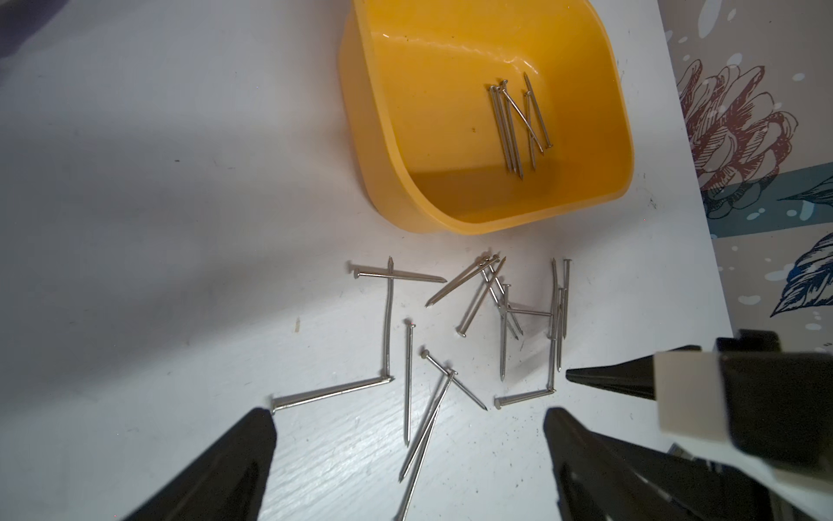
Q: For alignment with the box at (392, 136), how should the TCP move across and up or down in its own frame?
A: Left 0.9 cm, up 7.3 cm.
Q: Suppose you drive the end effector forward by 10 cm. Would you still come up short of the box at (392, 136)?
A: No.
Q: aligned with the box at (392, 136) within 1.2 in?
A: No.
